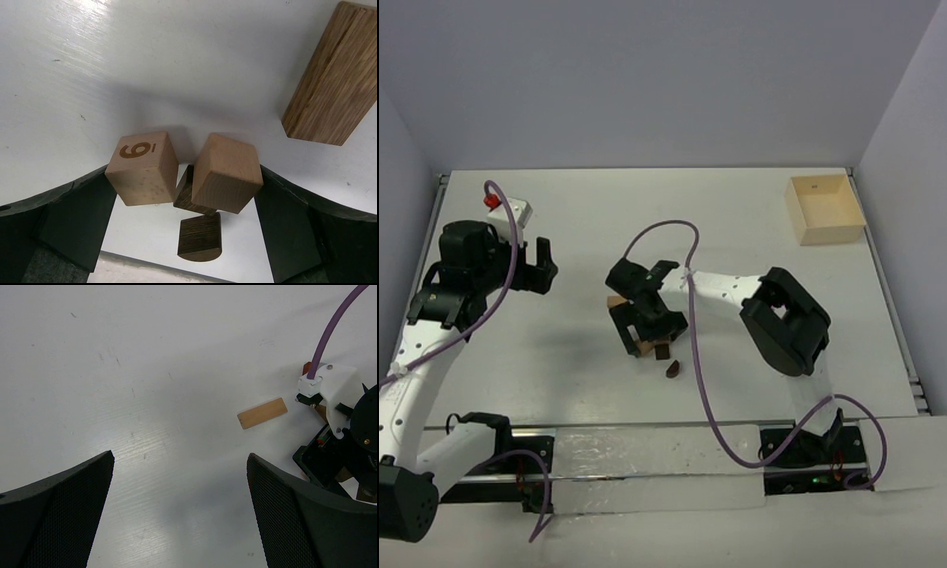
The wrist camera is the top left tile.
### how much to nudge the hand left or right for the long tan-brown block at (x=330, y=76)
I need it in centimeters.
For the long tan-brown block at (x=330, y=76): 6.2 centimeters right.

